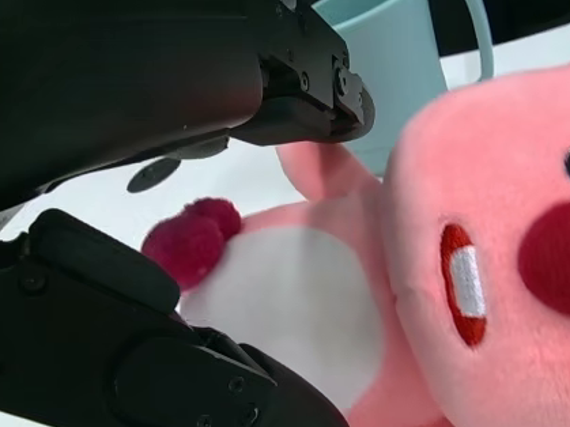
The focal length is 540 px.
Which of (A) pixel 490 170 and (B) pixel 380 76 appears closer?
(A) pixel 490 170

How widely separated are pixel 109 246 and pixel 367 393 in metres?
0.079

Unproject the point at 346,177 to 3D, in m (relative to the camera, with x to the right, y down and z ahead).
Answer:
(0.018, -0.011, 0.163)

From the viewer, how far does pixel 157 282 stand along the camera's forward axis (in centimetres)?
9.5

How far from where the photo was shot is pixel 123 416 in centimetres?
8.7

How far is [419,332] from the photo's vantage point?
12.0 centimetres

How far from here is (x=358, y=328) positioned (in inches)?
5.30

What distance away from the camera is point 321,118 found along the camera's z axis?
14.1cm

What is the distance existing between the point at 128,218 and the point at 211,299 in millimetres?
317

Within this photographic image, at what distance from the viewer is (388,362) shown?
5.25 inches

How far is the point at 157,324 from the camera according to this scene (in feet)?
0.297

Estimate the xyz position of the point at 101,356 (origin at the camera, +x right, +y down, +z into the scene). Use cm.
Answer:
(-3.0, 2.3, 8.5)

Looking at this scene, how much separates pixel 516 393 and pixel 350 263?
0.160 ft

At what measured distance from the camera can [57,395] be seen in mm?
81

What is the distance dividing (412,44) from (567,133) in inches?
7.31

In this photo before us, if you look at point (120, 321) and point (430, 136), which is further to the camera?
point (430, 136)

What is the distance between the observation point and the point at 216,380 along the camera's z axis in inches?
3.71

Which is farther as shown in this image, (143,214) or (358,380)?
(143,214)

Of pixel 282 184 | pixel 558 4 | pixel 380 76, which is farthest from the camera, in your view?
pixel 558 4

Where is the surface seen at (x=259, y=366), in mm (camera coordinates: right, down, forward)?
(-5, 30, 103)

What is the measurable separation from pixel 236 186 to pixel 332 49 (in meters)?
0.268

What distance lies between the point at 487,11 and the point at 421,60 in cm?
59.4

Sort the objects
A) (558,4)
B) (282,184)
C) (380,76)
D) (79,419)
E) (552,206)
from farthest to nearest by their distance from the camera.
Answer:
(558,4), (282,184), (380,76), (552,206), (79,419)
